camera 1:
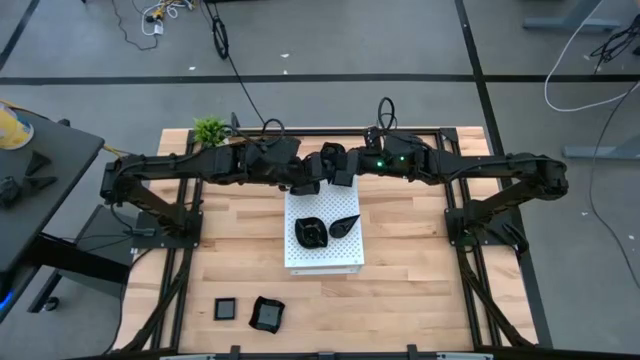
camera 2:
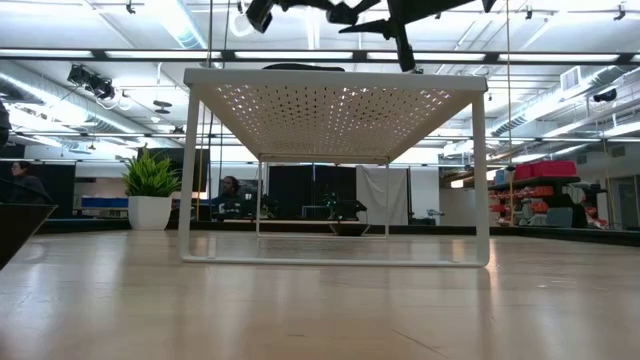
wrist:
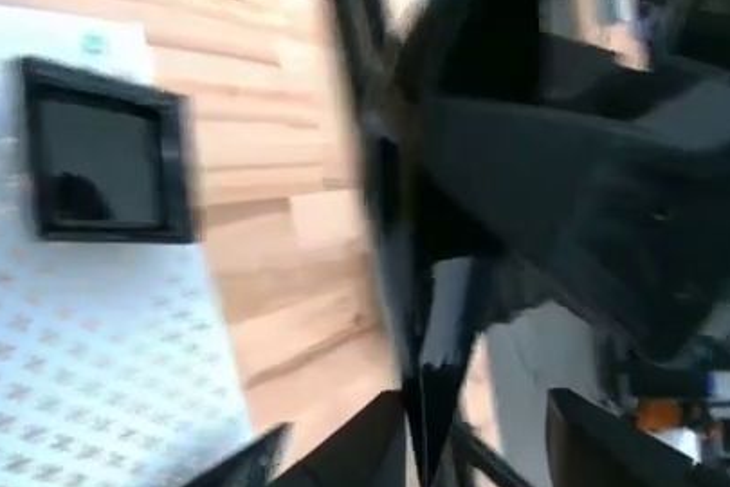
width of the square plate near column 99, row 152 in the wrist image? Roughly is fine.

6 centimetres

